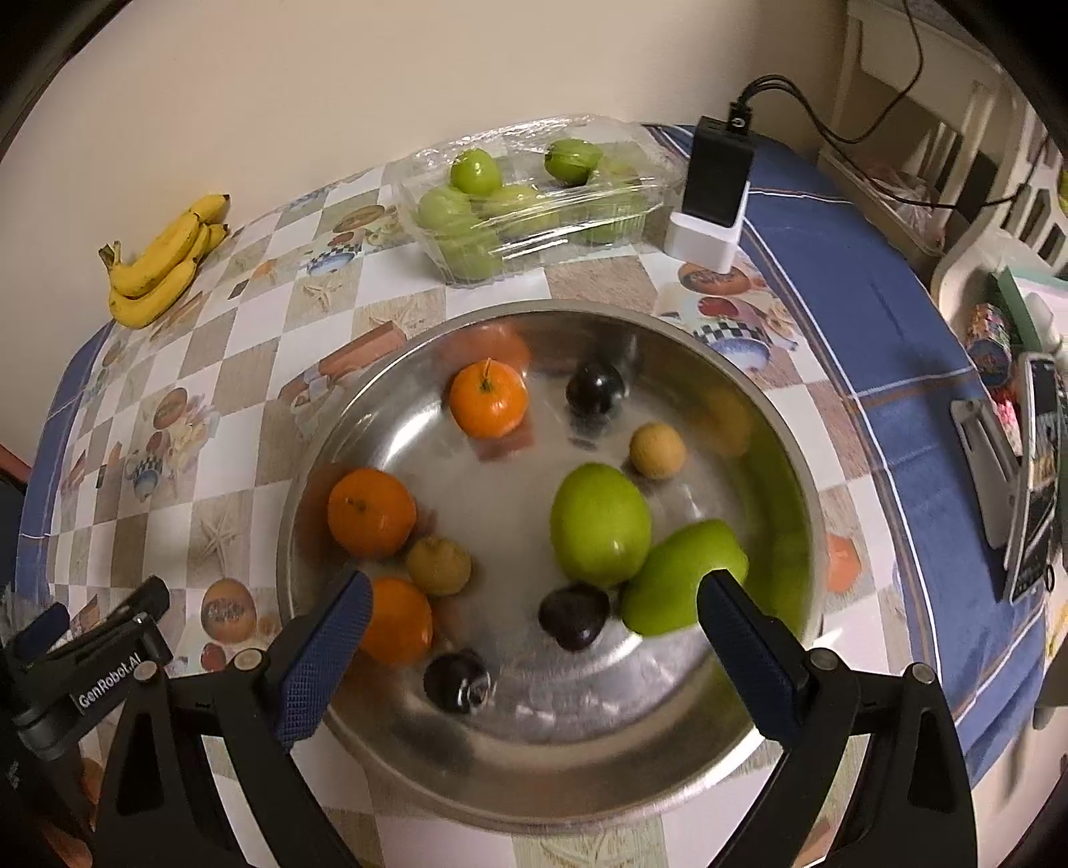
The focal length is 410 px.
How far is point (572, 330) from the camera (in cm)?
19.5
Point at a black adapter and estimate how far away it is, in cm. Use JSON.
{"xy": [721, 157], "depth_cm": 17.1}
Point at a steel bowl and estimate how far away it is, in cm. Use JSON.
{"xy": [625, 728], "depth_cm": 14.2}
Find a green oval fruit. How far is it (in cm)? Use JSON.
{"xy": [599, 519], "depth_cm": 14.6}
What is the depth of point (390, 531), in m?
0.163
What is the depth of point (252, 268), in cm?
30.7
